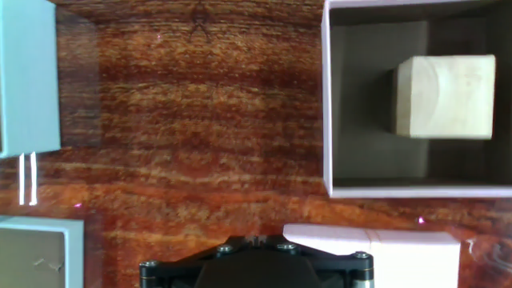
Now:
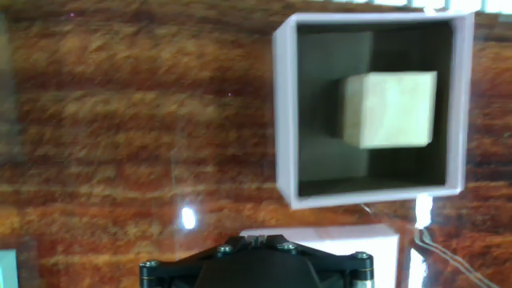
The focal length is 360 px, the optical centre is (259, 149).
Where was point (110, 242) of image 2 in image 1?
[162, 222]
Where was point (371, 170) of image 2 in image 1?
[431, 169]
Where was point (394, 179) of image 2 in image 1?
[452, 178]
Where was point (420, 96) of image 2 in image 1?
[477, 82]
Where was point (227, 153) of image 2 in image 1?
[273, 143]
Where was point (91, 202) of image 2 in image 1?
[149, 183]
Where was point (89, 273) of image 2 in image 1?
[142, 250]
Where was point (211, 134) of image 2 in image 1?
[258, 125]
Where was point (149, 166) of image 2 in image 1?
[200, 153]
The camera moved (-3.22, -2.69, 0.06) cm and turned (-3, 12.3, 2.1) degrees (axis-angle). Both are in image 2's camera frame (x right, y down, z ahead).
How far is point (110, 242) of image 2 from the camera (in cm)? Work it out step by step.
Match in image 1: (162, 222)
Lens distortion: small
With the camera's turn undone = (162, 222) rotated by (3, -12.3, -2.1) degrees = (77, 213)
Parallax in x = 77 - 110 = -33 px
Pixels from centre = 77 - 259 = -182 px
Depth = (focal length × move right - pixels from centre × move ahead) / parallax = (360 × (-3.22) - (-182) × 0.06) / (-33) = (-1159.2 - (-10.92)) / (-33) = -1148.28 / (-33) = 34.8 cm
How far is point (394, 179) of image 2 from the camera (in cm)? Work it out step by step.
Match in image 1: (452, 178)
Lens distortion: small
With the camera's turn undone = (452, 178) rotated by (3, -12.3, -2.1) degrees = (362, 152)
Parallax in x = 362 - 394 = -32 px
Pixels from centre = 362 - 259 = 103 px
Depth = (focal length × move right - pixels from centre × move ahead) / parallax = (360 × (-3.22) - 103 × 0.06) / (-32) = (-1159.2 - 6.18) / (-32) = -1165.38 / (-32) = 36.4 cm
